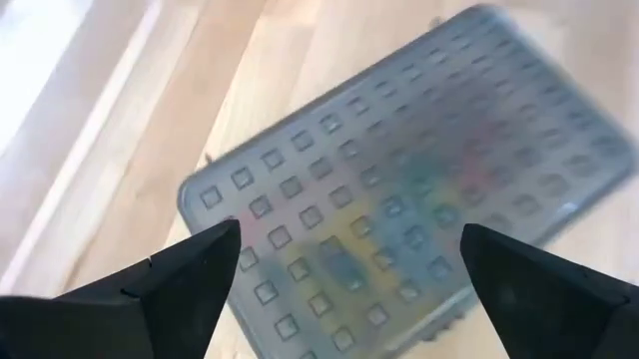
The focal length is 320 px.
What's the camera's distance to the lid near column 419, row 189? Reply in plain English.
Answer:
Along the camera's viewing axis, the lid near column 419, row 189 is 145 millimetres out.
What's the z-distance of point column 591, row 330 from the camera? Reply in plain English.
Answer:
The z-distance from the camera to point column 591, row 330 is 61 millimetres.
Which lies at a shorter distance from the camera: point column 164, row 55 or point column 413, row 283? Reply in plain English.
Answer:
Of point column 164, row 55 and point column 413, row 283, the shallower in depth is point column 413, row 283.
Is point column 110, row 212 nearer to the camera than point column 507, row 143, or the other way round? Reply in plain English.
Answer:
From the camera's viewpoint, the closer of point column 507, row 143 and point column 110, row 212 is point column 507, row 143.
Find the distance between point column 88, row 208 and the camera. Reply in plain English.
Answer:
Point column 88, row 208 is at a depth of 216 millimetres.
